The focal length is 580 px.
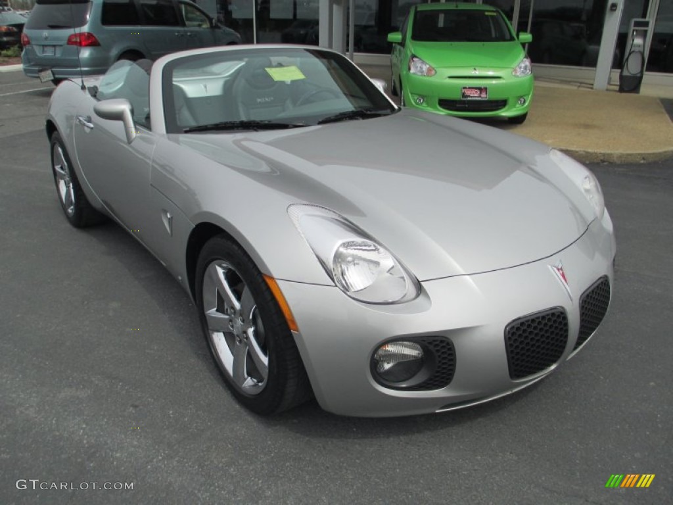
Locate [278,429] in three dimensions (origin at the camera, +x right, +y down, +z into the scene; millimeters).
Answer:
(-227, 699, 2307)

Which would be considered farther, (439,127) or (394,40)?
(394,40)

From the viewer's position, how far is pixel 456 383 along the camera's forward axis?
2.02m

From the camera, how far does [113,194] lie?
3490 mm

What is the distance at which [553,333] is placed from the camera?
209 cm

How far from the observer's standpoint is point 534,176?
9.06 ft

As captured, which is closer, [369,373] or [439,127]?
[369,373]

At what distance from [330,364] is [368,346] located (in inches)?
6.1

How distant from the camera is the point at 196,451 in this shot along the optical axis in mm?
2193

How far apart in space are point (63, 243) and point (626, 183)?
5109 millimetres

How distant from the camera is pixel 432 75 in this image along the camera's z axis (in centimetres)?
734

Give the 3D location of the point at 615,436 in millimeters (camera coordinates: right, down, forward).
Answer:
(1078, 712, 2260)

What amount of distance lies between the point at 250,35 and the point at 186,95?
1482cm

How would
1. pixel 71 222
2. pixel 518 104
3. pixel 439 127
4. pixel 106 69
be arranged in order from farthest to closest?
pixel 106 69 → pixel 518 104 → pixel 71 222 → pixel 439 127

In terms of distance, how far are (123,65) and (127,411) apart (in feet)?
8.36

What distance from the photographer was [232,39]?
12281 mm

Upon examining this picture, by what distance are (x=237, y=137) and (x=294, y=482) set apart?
5.48ft

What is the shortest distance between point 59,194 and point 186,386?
2767 millimetres

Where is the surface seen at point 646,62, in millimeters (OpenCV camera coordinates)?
(6078, -3732, 11469)

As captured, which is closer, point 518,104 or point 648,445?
point 648,445

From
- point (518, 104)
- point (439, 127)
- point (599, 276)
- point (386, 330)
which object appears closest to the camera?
point (386, 330)

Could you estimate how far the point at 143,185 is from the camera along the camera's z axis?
302 centimetres

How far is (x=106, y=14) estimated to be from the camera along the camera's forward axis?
9.73m
